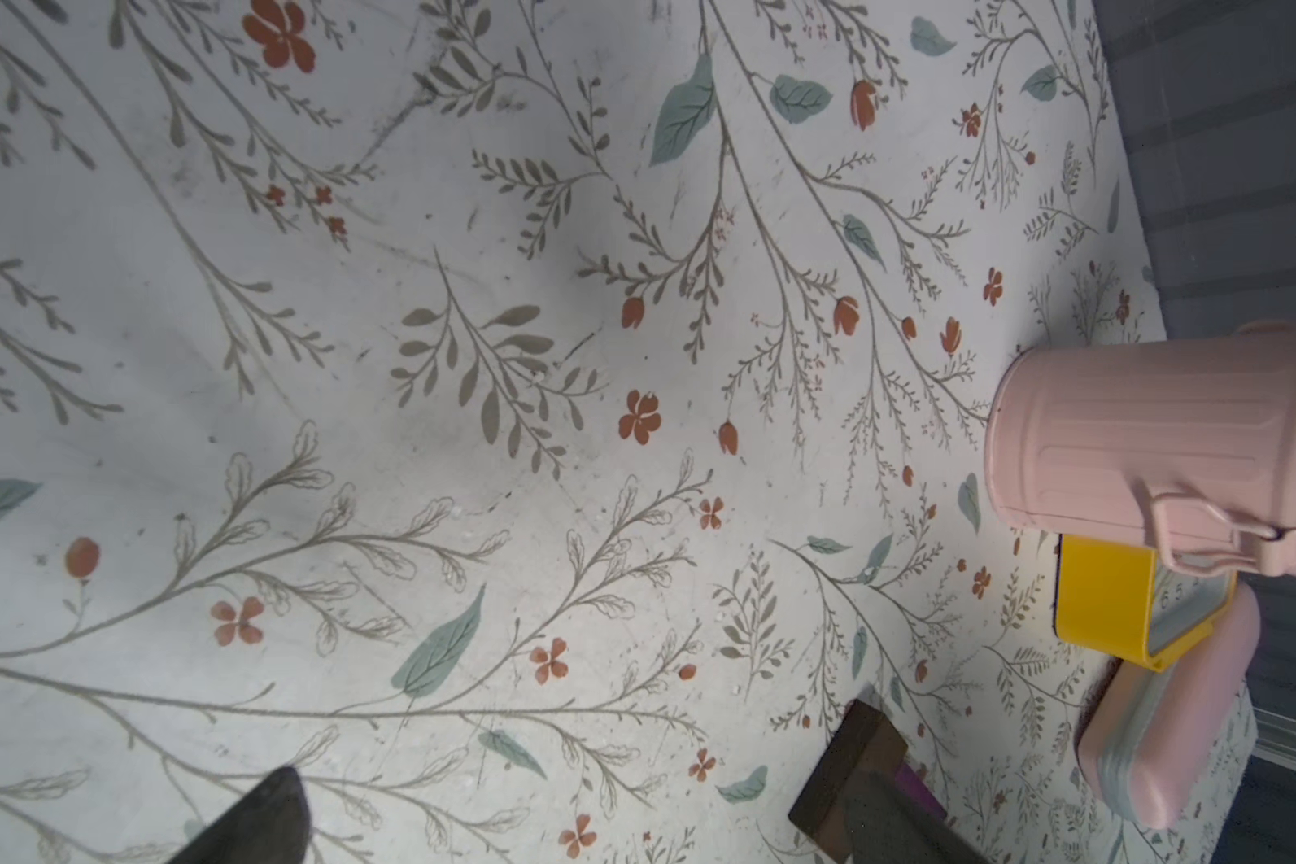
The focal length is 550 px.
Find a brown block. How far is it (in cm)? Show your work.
Location: (867, 744)
Edges: (814, 841), (884, 716)
Size in pixels = √((884 - 814)² + (841 - 716)²) = 143 px
True size ≈ 5.8 cm
Depth = focal length · true size / size in pixels = 550 · 5.8 / 143 = 22.3 cm
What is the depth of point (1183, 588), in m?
0.34
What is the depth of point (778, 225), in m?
0.20
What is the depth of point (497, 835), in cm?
17.4
